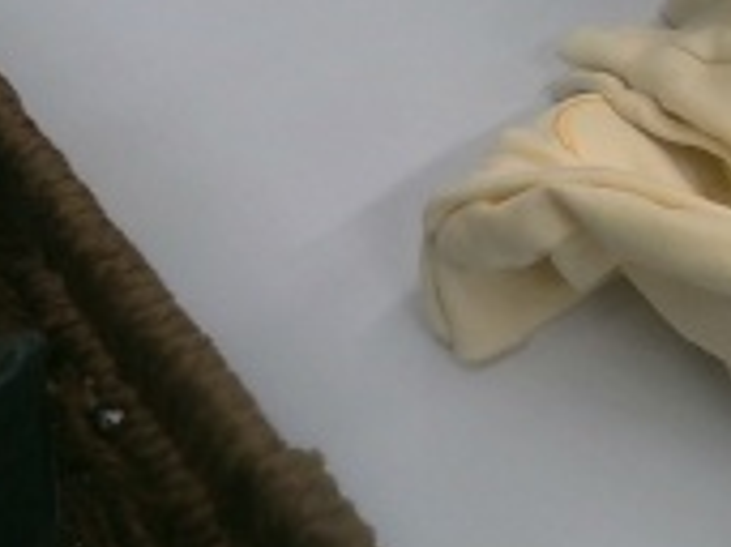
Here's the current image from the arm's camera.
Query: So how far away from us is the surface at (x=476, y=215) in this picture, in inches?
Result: Depth: 8.8 inches.
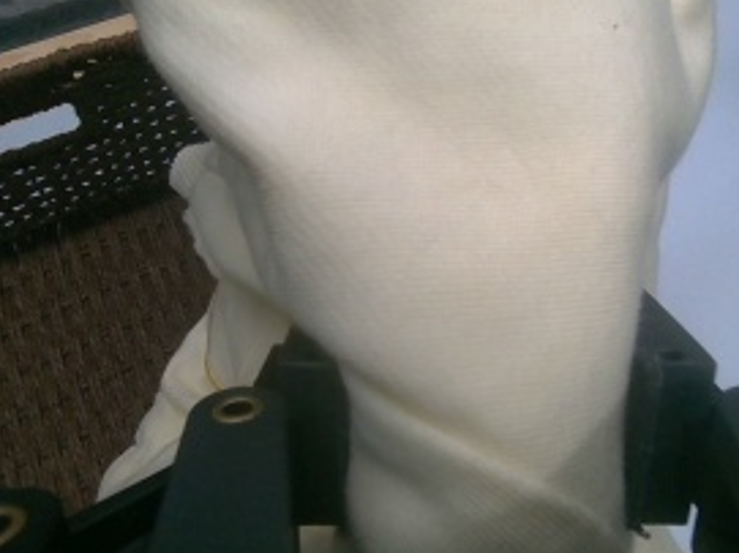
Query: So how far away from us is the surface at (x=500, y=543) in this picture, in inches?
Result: Depth: 2.9 inches.
